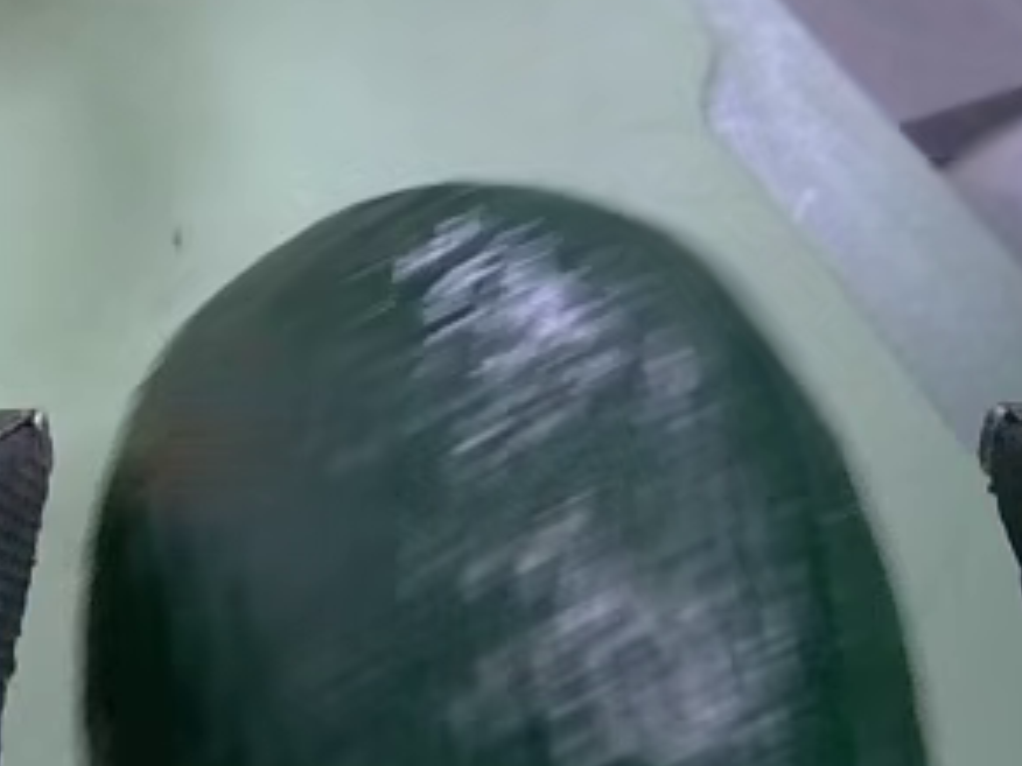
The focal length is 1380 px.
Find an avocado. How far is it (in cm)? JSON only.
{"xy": [509, 750], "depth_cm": 7.2}
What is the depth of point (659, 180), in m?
0.16
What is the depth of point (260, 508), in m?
0.08
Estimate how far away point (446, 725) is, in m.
0.07
